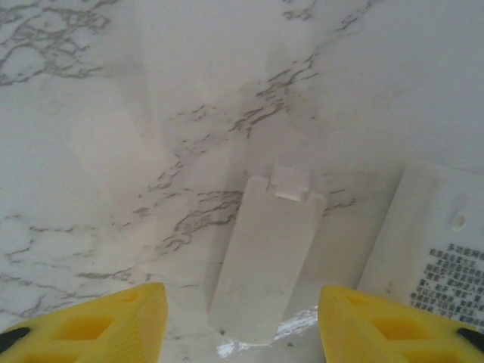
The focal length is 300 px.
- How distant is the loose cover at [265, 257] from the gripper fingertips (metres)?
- 0.016 metres
